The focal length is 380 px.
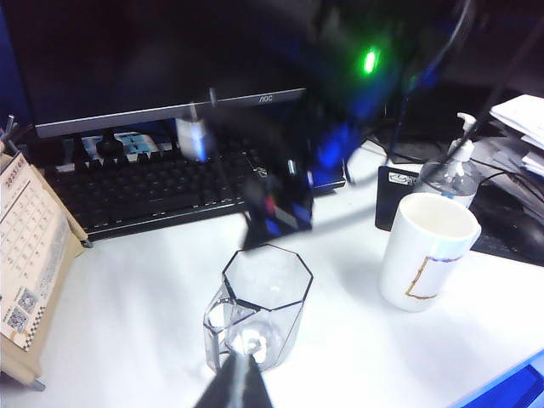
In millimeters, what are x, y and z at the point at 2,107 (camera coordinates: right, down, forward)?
(-405, -143, 565)

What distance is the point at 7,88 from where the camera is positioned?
55.0cm

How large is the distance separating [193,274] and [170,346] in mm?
99

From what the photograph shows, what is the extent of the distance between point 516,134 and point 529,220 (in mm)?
179

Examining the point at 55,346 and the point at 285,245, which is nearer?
the point at 55,346

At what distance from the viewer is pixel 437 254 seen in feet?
1.305

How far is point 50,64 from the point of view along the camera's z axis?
1.313 ft

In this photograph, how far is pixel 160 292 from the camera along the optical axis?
1.443ft

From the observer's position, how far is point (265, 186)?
0.983 ft

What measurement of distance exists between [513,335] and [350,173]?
36.4 cm

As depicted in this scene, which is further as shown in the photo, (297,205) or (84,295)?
(84,295)

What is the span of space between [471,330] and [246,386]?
443 millimetres

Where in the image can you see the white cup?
[425,252]

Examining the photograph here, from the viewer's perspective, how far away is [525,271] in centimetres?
54.4

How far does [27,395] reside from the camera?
1.094 feet

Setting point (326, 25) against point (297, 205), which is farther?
point (297, 205)

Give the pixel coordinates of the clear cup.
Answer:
(259,311)

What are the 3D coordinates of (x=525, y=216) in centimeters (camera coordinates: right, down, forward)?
(37.2, 1.7, 58.6)

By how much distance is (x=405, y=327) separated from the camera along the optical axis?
441mm
